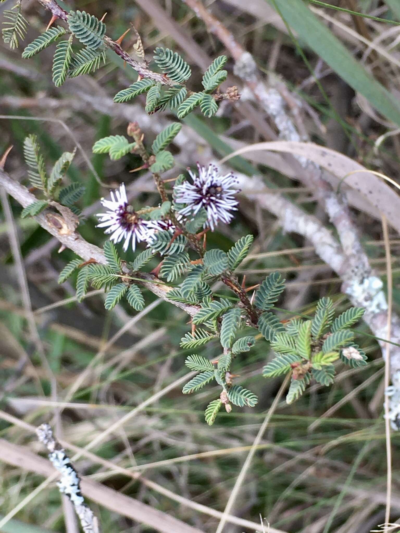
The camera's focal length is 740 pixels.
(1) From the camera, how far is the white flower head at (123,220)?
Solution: 7.6 inches
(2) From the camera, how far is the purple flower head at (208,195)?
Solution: 7.8 inches
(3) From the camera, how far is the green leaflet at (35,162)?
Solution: 9.0 inches
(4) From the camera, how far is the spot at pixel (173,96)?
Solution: 7.8 inches
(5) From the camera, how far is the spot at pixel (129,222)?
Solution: 7.6 inches
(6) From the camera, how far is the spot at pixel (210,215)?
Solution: 7.7 inches
